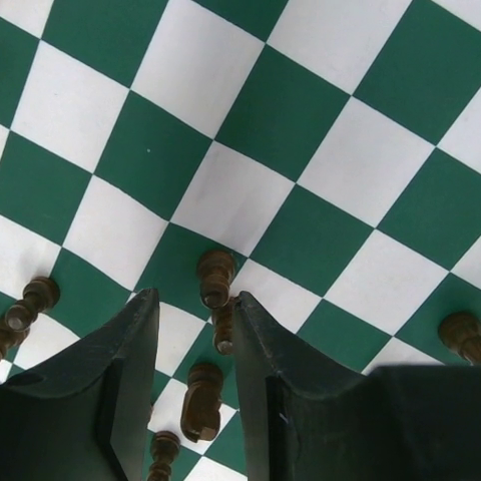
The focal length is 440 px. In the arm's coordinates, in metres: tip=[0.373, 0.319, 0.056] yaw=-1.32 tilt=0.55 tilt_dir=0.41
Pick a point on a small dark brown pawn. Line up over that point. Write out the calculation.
Small dark brown pawn: at (216, 265)
Going straight down, the gripper lands at: (199, 269)
Offset right in the picture ≈ 0.007 m
Offset up in the picture ≈ 0.001 m
Picture right, in the arm's axes = (cos(yaw), sin(yaw)) = (cos(-1.32), sin(-1.32)) = (0.248, -0.969)
Picture up, in the arm's axes = (-sin(yaw), cos(yaw)) = (0.969, 0.248)
Move = offset right * picture right + offset up * picture up = 0.007 * (0.248, -0.969) + 0.001 * (0.969, 0.248) = (0.003, -0.007) m
New position = tip + move = (0.373, 0.319) + (0.003, -0.007) = (0.376, 0.312) m
Length of the move = sqrt(0.003^2 + (-0.007)^2) = 0.008 m
Lined up already (within 0.02 m)? 0.008 < 0.02, so yes
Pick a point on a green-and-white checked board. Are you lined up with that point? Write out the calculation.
Green-and-white checked board: at (346, 137)
Going straight down, the gripper lands at: (199, 269)
Offset right in the picture ≈ 0.053 m
Offset up in the picture ≈ 0.050 m
Picture right, in the arm's axes = (cos(yaw), sin(yaw)) = (cos(-1.32), sin(-1.32)) = (0.248, -0.969)
Picture up, in the arm's axes = (-sin(yaw), cos(yaw)) = (0.969, 0.248)
Move = offset right * picture right + offset up * picture up = 0.053 * (0.248, -0.969) + 0.050 * (0.969, 0.248) = (0.062, -0.039) m
New position = tip + move = (0.373, 0.319) + (0.062, -0.039) = (0.435, 0.280) m
Length of the move = sqrt(0.062^2 + (-0.039)^2) = 0.073 m
Lined up (within 0.02 m)? 0.073 >= 0.02, so no
